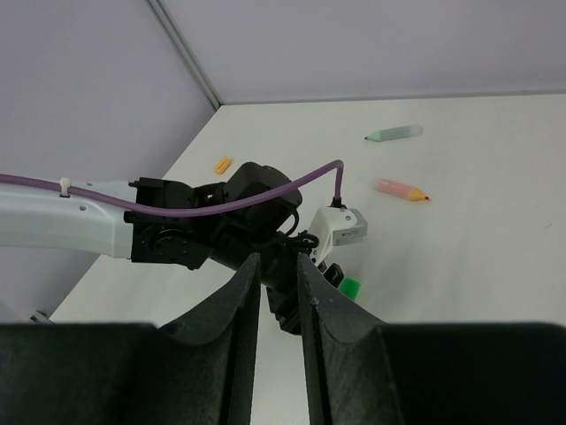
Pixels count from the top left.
[request] Depth to the point at (511, 297), please. Tell me briefly.
[reply] Depth: 41.8cm.
[request] Compared with the point at (427, 260), is the point at (189, 38) closer to the camera? True or false?
[reply] false
[request] distance the point at (189, 38) and the point at (427, 260)
Tell me briefly.
[reply] Somewhere around 81.6cm.
[request] Determine whether the point at (493, 83) or the point at (440, 224) is closer to the camera. Tell me briefly.
[reply] Looks like the point at (440, 224).
[request] How far does the point at (414, 212) sit from the point at (440, 224)? Tell me briefly.
[reply] Roughly 4.6cm.
[request] Which sits closer to the camera, the point at (309, 302) or the point at (414, 212), in this frame? Answer in a sentence.
[reply] The closer one is the point at (309, 302).
